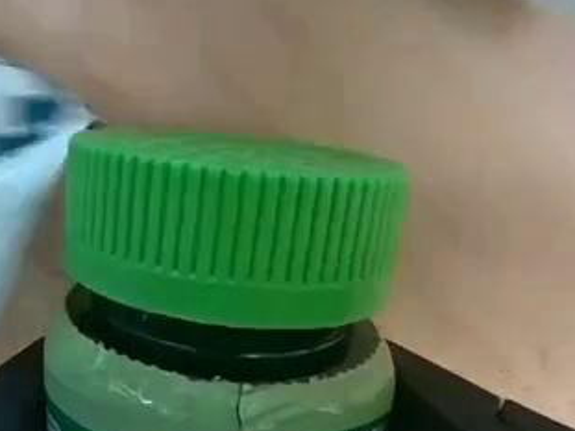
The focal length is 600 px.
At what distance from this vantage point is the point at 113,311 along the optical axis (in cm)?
7.2

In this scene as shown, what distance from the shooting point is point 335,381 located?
0.073 metres

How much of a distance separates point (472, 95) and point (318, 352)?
58 millimetres

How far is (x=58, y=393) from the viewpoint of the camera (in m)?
0.069

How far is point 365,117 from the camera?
0.110 m

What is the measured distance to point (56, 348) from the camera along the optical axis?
0.071 meters

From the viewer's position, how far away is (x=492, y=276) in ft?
0.383

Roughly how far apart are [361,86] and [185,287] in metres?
0.058

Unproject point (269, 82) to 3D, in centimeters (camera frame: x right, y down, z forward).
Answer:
(-0.4, -2.3, 10.9)

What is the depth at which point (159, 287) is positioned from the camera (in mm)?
66

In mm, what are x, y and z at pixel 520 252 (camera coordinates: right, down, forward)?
(40, 7, 116)

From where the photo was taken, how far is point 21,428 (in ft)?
0.204

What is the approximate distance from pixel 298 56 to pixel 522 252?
0.172 ft

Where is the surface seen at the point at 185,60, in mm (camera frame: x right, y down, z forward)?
(-18, -27, 107)

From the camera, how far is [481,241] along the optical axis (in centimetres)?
11.5

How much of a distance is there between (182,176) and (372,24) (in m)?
0.057

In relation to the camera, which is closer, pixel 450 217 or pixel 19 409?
pixel 19 409

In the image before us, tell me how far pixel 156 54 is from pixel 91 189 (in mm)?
46

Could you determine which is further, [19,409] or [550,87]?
[550,87]
